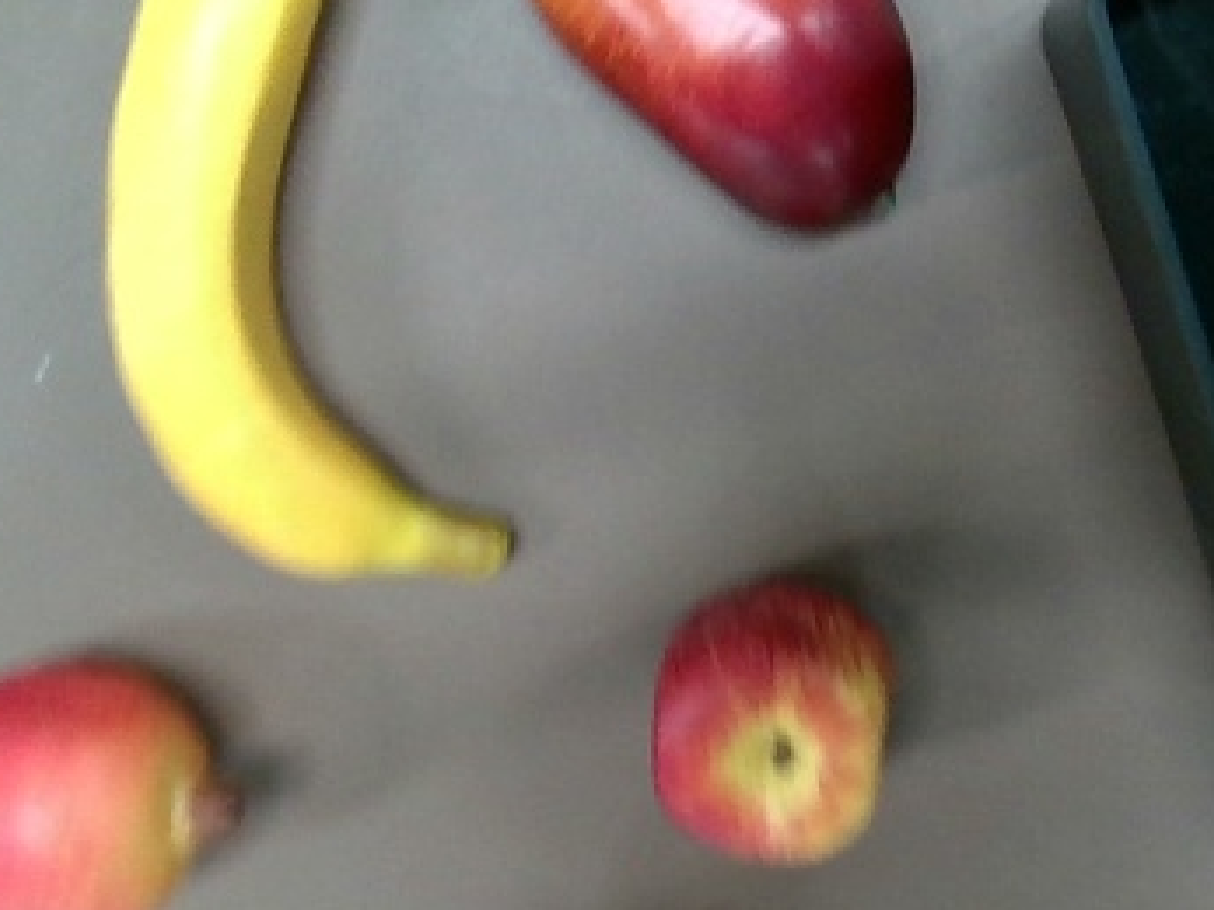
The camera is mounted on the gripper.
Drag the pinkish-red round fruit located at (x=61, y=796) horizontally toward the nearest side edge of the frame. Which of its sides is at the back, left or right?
right

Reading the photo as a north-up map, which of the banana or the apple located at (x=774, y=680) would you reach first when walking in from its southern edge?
the apple

